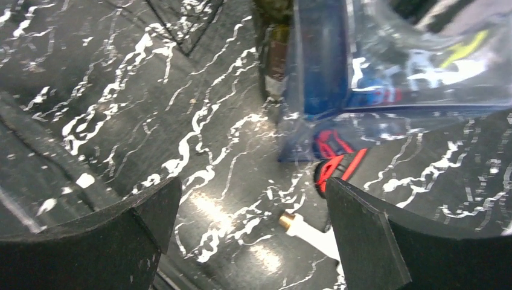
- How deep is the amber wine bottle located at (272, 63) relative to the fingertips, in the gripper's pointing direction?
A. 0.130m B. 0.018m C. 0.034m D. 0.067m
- A
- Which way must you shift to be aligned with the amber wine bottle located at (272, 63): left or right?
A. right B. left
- A
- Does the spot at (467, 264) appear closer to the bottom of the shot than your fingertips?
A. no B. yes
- B
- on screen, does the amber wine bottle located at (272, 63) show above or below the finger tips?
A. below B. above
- B
